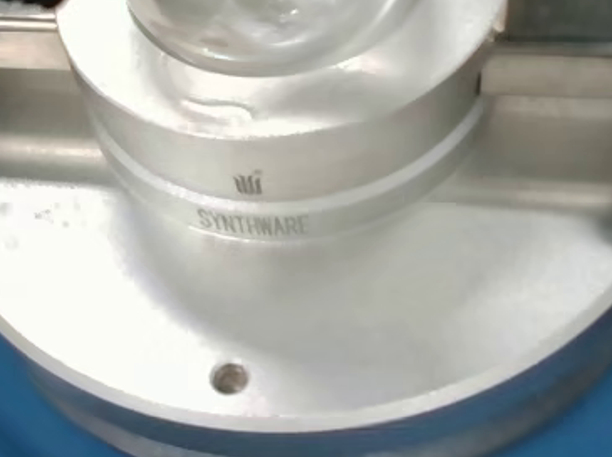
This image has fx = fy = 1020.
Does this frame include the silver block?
yes
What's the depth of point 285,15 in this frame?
Seen from the camera, point 285,15 lies at a depth of 15.9 cm.
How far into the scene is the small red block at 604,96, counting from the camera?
I don't see the small red block anywhere in the frame.
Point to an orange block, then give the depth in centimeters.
I can't tell, because I don't see any orange block.
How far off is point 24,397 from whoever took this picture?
The camera sees point 24,397 at a depth of 19.8 cm.
